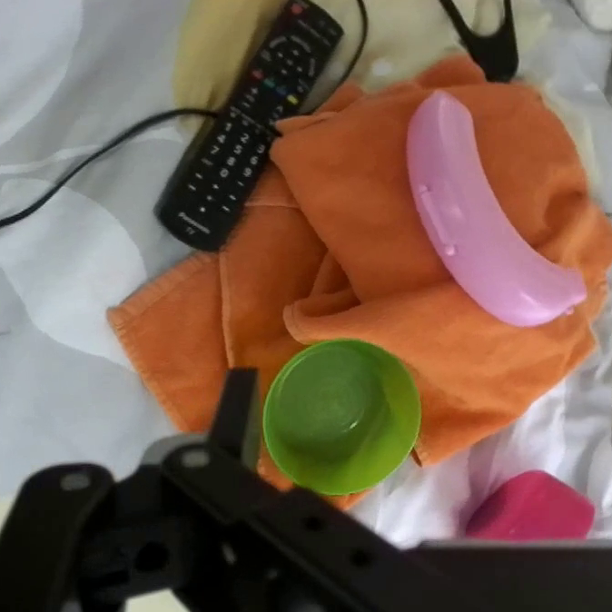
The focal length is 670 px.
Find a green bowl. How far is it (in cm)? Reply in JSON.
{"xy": [342, 416], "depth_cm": 54.0}
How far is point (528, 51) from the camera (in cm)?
60.7
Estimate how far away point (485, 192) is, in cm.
44.7
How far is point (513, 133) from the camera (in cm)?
53.1
